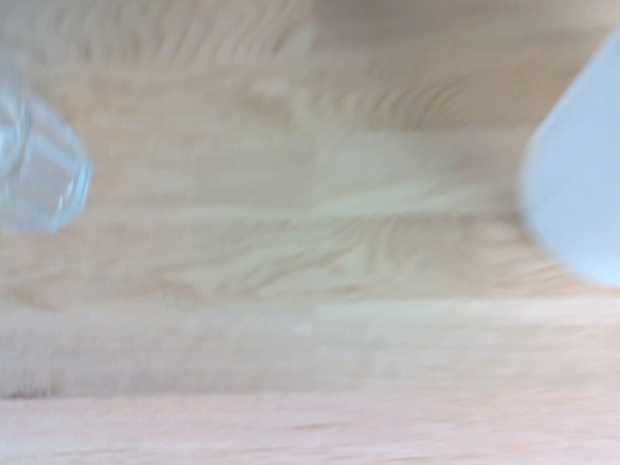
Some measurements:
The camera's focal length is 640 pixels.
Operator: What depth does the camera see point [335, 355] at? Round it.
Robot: about 0.37 meters
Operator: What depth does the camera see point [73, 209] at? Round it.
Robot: about 0.39 meters
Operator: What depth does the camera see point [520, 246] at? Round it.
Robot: about 0.37 meters
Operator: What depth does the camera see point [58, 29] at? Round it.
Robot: about 0.40 meters
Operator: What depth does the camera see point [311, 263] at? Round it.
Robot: about 0.37 meters
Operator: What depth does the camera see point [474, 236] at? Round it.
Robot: about 0.37 meters
